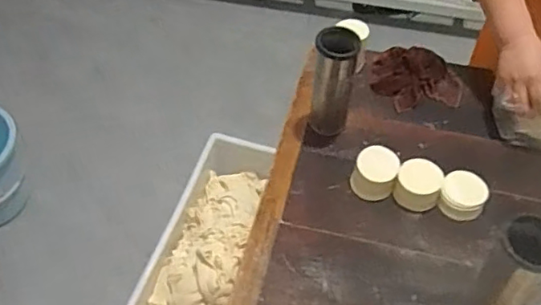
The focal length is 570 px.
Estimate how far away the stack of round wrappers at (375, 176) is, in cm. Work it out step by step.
Edges: (383, 145), (365, 200)
Physical size ≈ 9.5 cm
Size in the image = √((383 − 365)² + (200 − 145)²) = 58 px
Distance from the camera = focal length × physical size ÷ size in the image = 570 × 9.5 ÷ 58 = 93.4 cm
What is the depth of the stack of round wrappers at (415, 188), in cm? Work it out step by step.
Edges: (426, 159), (410, 210)
Physical size ≈ 8.8 cm
Size in the image = √((426 − 410)² + (210 − 159)²) = 53 px
Distance from the camera = focal length × physical size ÷ size in the image = 570 × 8.8 ÷ 53 = 94.6 cm
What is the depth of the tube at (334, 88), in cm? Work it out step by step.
Edges: (339, 26), (330, 136)
Physical size ≈ 18.7 cm
Size in the image = √((339 − 330)² + (136 − 26)²) = 110 px
Distance from the camera = focal length × physical size ÷ size in the image = 570 × 18.7 ÷ 110 = 96.9 cm
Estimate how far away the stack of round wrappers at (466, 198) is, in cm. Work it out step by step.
Edges: (439, 195), (489, 195)
Physical size ≈ 8.0 cm
Size in the image = 489 − 439 = 50 px
Distance from the camera = focal length × physical size ÷ size in the image = 570 × 8.0 ÷ 50 = 91.2 cm
